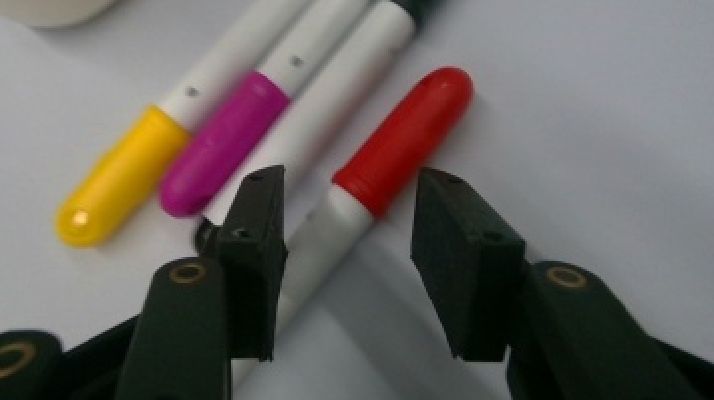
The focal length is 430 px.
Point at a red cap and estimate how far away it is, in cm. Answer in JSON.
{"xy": [382, 166], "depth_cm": 11.5}
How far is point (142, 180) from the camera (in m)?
0.13
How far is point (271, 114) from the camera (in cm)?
12.5
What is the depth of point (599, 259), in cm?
11.1
